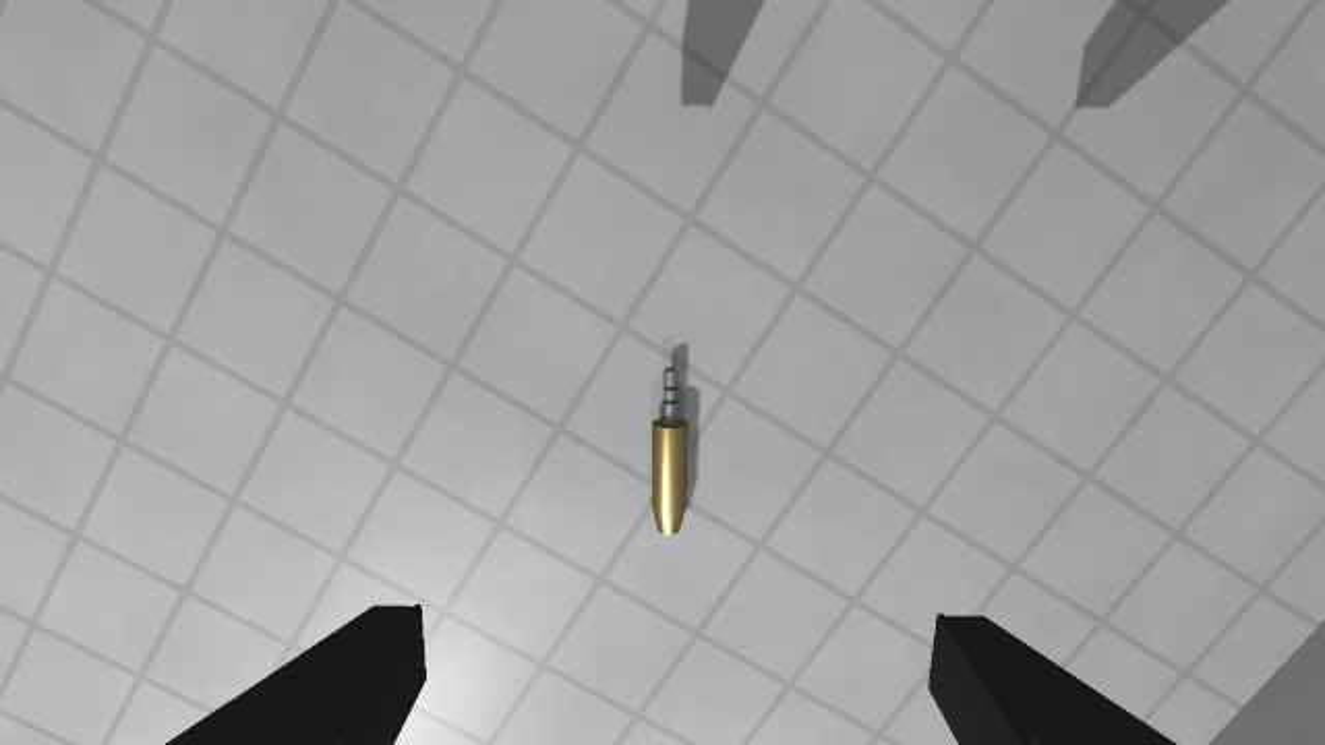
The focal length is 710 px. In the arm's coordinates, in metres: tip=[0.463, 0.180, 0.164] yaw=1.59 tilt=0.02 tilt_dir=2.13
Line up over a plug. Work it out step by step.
Plug: pixel (669, 462)
Spot straight below the gripper: (668, 459)
Offset right in the image ~ 0.001 m
Offset up in the image ~ -0.001 m
Image right, in the arm's axes = (cos(yaw), sin(yaw)) = (cos(1.59), sin(1.59)) = (-0.019, 1.000)
Image up, in the arm's axes = (-sin(yaw), cos(yaw)) = (-1.000, -0.019)
Move = offset right * image right + offset up * image up = 0.001 * (-0.019, 1.000) + (-0.001) * (-1.000, -0.019) = (0.001, 0.001) m
Goal = tip + move = (0.463, 0.180) + (0.001, 0.001) = (0.464, 0.181) m
Length of the move = sqrt(0.001**2 + 0.001**2) = 0.001 m
Already lined up (within 0.02 m)? 0.001 < 0.02, so yes
